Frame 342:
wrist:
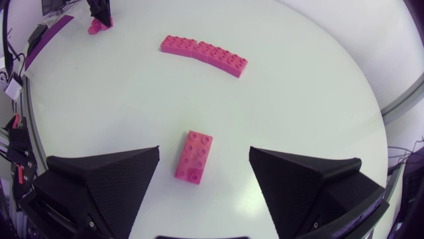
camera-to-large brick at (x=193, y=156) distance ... 17.2 cm
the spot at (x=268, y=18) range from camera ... 36.6 cm
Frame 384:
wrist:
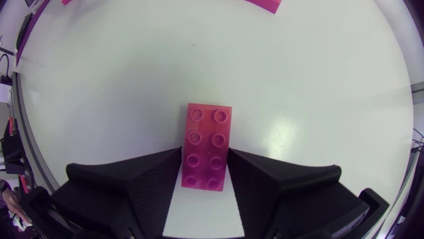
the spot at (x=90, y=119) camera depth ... 13.0 cm
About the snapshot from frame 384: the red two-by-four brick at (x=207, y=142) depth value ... 13.1 cm
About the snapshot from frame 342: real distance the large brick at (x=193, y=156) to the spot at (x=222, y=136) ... 5.5 cm
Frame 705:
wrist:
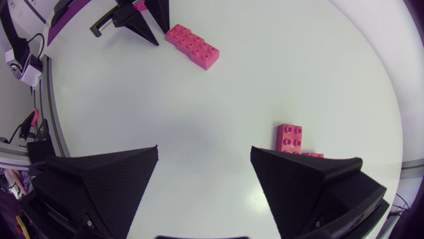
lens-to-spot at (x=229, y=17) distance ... 24.9 cm
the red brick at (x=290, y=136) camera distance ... 17.2 cm
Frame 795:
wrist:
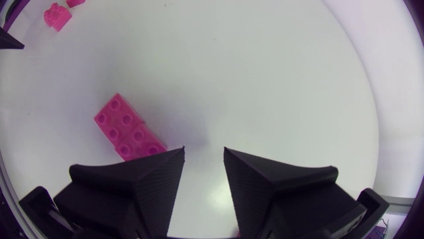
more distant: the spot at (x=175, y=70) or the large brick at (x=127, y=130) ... the spot at (x=175, y=70)
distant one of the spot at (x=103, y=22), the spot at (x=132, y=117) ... the spot at (x=103, y=22)
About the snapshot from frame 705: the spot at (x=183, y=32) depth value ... 21.6 cm
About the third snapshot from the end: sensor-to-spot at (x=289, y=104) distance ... 12.1 cm
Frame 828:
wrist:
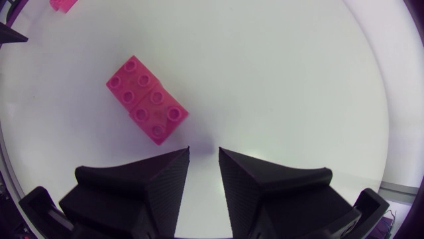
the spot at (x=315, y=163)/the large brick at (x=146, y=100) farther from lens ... the spot at (x=315, y=163)
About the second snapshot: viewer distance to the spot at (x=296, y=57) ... 12.4 cm
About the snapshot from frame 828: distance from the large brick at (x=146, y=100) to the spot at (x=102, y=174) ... 6.1 cm
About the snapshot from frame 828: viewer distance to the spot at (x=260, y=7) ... 14.1 cm
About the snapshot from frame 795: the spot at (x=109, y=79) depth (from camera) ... 12.2 cm
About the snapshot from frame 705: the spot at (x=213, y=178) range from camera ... 18.1 cm
